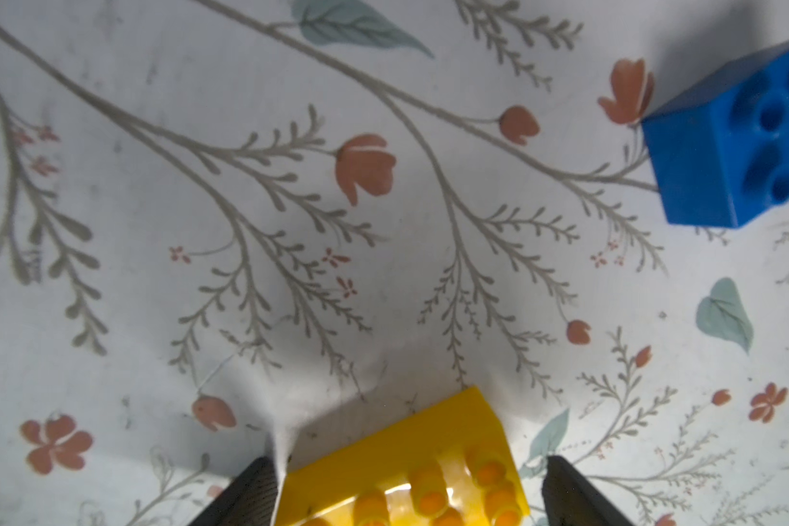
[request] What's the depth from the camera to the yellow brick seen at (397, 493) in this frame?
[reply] I'd say 8.3 centimetres.
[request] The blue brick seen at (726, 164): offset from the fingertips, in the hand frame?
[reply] 7.7 centimetres to the right, 7.8 centimetres up and 2.0 centimetres forward, gripper frame.
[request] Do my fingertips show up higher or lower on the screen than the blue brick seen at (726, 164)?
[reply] The fingertips are lower in the photo.
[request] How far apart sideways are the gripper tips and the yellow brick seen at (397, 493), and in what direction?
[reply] Roughly 0.2 centimetres to the left.
